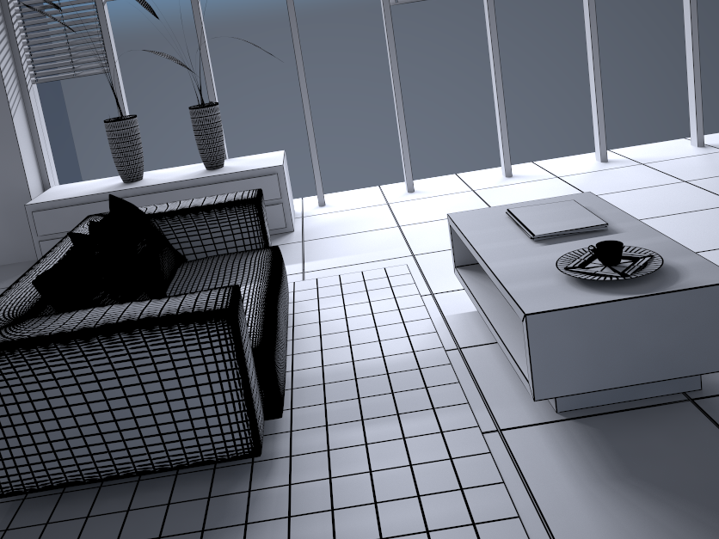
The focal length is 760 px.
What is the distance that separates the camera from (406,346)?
3084 mm

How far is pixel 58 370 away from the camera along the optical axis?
221 centimetres

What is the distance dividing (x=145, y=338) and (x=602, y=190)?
11.4ft

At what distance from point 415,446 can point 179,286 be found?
135cm

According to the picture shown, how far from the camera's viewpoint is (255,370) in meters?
2.49

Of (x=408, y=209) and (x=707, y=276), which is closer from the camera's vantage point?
(x=707, y=276)

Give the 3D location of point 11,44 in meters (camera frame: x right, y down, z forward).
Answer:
(-2.39, -1.54, 4.97)

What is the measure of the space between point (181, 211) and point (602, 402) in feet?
6.63

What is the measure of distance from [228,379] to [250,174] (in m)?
2.73

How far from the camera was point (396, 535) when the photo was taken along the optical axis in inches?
80.6

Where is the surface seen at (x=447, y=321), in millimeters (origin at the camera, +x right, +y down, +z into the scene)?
(370, 216, 3263)

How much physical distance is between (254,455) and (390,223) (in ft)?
8.75

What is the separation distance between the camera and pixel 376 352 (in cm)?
308

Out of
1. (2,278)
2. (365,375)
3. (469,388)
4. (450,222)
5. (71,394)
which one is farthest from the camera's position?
(2,278)

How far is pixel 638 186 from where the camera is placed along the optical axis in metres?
4.83

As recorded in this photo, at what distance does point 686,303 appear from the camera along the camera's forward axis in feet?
7.53

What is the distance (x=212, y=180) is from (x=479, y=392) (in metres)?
2.71

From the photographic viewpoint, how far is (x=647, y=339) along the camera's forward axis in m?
2.32

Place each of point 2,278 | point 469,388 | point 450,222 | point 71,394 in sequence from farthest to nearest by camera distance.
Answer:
point 2,278 > point 450,222 > point 469,388 > point 71,394

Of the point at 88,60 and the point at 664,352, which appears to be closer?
the point at 664,352

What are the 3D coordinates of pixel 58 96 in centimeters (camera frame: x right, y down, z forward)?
(-680, -387, 1652)

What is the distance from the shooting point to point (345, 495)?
2232 millimetres

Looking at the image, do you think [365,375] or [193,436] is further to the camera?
[365,375]
